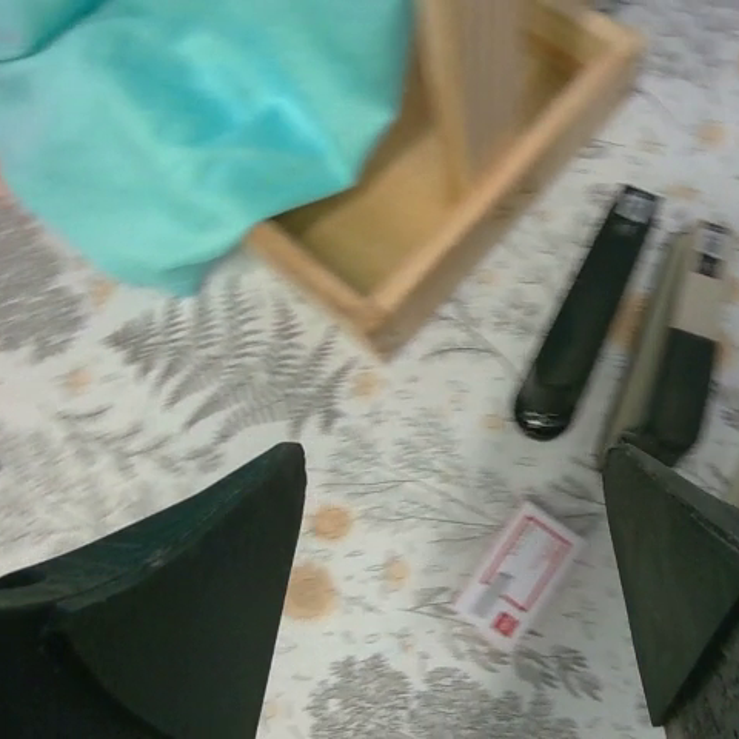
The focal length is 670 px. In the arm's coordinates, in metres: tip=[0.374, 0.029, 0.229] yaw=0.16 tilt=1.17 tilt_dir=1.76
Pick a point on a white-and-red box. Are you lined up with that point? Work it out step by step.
White-and-red box: pixel (521, 570)
Going straight down, the gripper lands at: (486, 529)
Offset right in the image ≈ 0.018 m
Offset up in the image ≈ -0.021 m
Image right, in the arm's axes = (cos(yaw), sin(yaw)) = (cos(0.16), sin(0.16)) = (0.987, 0.159)
Image up, in the arm's axes = (-sin(yaw), cos(yaw)) = (-0.159, 0.987)
Move = offset right × image right + offset up × image up = 0.018 × (0.987, 0.159) + (-0.021) × (-0.159, 0.987) = (0.021, -0.018) m
Target = tip + move = (0.374, 0.029) + (0.021, -0.018) = (0.395, 0.011) m
Distance to move = √(0.021² + (-0.018)²) = 0.028 m
Lined up (within 0.02 m)? 0.028 ≥ 0.02, so no
